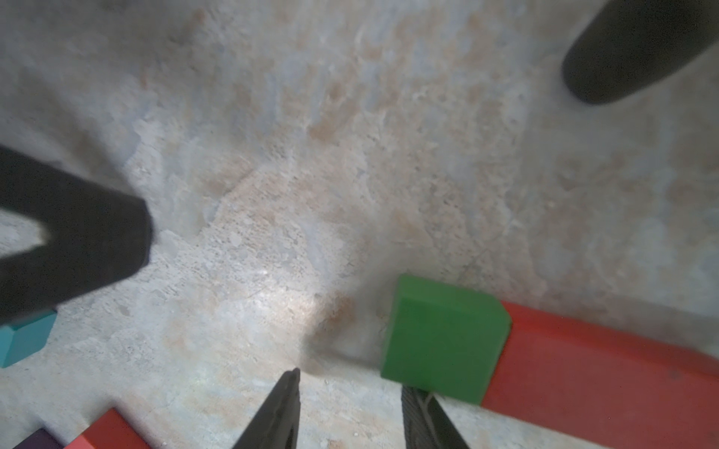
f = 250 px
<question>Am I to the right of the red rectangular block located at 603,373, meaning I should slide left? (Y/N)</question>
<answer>N</answer>
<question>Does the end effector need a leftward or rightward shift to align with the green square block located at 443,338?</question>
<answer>right</answer>
